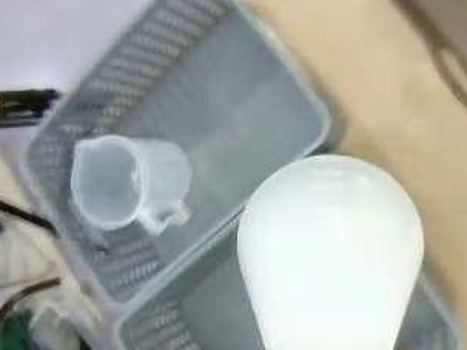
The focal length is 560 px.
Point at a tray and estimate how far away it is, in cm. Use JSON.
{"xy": [196, 77], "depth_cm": 63.7}
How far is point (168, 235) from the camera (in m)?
0.682
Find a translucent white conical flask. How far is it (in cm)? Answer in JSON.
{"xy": [330, 230], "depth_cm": 19.0}
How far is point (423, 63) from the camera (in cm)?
55.9
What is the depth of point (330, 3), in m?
0.579
